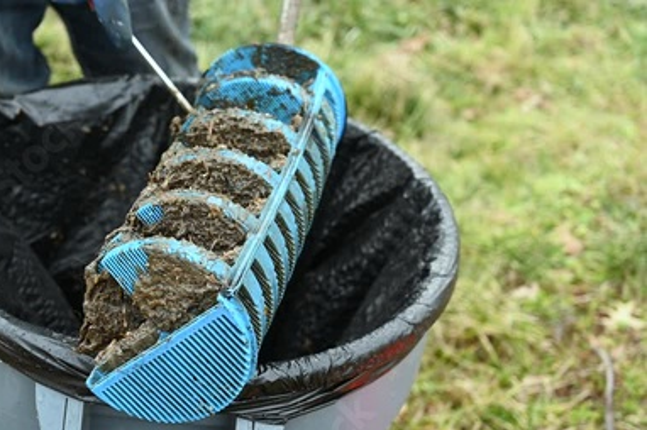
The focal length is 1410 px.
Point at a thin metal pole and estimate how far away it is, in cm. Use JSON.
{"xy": [163, 77], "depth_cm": 140.9}
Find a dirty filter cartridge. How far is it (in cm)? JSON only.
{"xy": [212, 237], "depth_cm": 118.3}
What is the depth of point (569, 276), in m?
2.084
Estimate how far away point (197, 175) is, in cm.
124.3
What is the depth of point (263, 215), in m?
1.198
